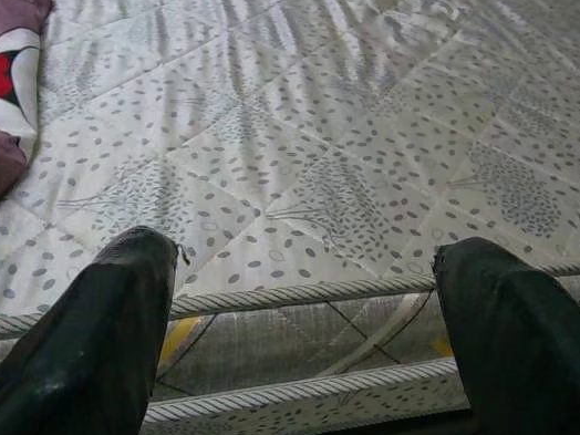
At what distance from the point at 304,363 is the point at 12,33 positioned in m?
0.363

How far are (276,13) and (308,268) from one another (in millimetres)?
371

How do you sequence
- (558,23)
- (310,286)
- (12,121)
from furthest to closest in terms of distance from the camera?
(558,23), (12,121), (310,286)

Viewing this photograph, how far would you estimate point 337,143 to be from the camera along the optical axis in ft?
1.294

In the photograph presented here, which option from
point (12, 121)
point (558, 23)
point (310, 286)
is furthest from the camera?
point (558, 23)

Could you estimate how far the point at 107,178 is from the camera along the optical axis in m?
0.328

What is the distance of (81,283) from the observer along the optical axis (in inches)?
2.73

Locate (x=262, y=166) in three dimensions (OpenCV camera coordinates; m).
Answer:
(-0.022, -0.040, 0.360)

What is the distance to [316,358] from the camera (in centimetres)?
29.6

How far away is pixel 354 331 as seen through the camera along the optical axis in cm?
29.4

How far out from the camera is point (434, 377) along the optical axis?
1.103ft

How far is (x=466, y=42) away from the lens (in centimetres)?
56.6

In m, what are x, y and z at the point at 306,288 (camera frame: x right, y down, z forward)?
(0.010, 0.046, 0.288)

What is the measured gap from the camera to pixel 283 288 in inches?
11.21

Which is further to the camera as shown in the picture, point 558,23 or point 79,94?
point 558,23

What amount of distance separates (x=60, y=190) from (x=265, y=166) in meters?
0.153

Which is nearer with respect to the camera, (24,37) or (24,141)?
(24,141)

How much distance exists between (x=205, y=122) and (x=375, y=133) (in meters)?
0.153

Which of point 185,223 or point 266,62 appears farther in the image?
point 266,62

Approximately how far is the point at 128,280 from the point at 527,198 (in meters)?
0.383

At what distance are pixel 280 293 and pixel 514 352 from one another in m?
0.216

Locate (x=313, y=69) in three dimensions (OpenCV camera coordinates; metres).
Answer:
(0.024, -0.153, 0.470)

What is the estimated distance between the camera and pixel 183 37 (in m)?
0.481
